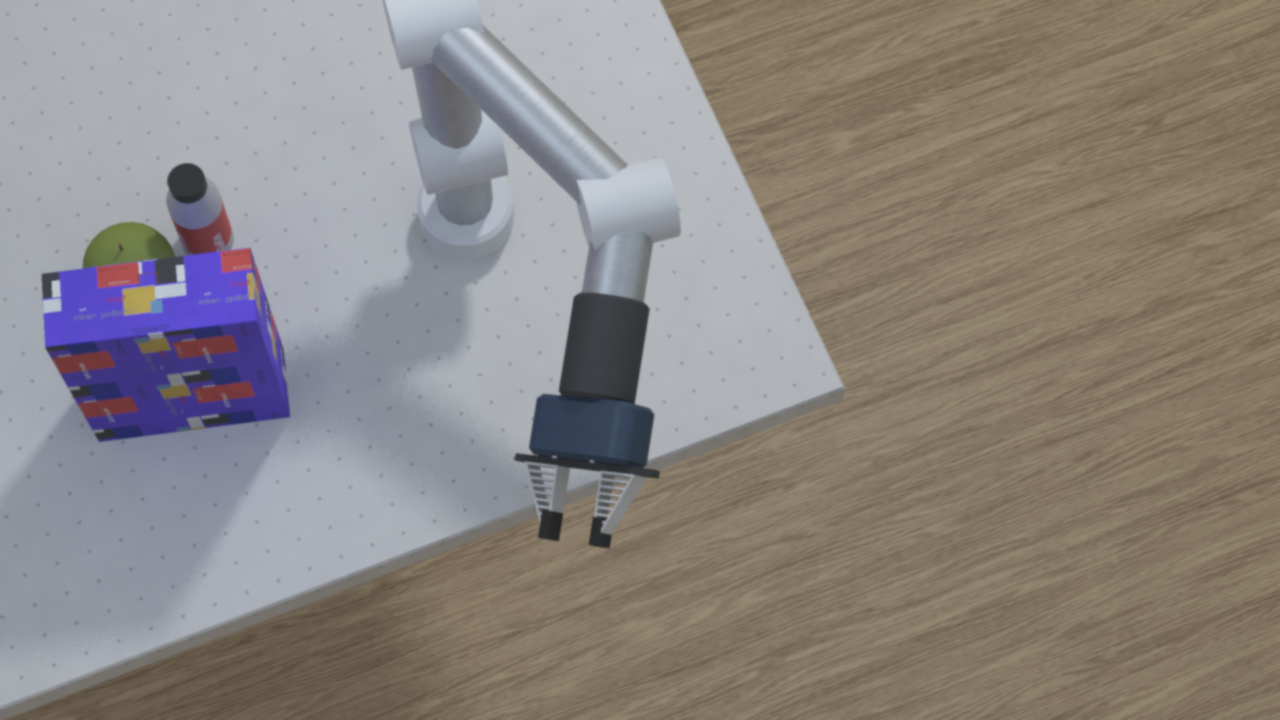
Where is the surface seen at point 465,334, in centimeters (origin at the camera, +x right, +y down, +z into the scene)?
(-14.5, -2.1, 191.7)

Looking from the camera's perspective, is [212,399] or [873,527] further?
[873,527]

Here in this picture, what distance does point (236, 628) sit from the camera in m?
1.840

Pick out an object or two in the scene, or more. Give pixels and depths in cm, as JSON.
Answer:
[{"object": "bottle", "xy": [197, 211], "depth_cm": 185.9}]

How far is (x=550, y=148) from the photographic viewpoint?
171.2 cm

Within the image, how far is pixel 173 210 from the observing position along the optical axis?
1.864m

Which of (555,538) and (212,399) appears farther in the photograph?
(212,399)

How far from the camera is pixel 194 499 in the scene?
1.858 meters

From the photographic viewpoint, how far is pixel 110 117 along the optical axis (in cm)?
199.0

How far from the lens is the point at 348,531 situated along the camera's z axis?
1.850 meters

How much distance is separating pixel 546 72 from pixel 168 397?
1.474 feet

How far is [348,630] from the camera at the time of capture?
2.797 metres

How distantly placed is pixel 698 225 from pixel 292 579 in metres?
0.452

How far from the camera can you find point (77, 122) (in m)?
1.988

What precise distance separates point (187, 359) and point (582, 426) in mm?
311

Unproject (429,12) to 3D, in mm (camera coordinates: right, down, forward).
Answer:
(-156, -258, 1717)

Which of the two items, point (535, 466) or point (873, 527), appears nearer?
point (535, 466)

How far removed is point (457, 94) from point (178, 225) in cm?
27.5
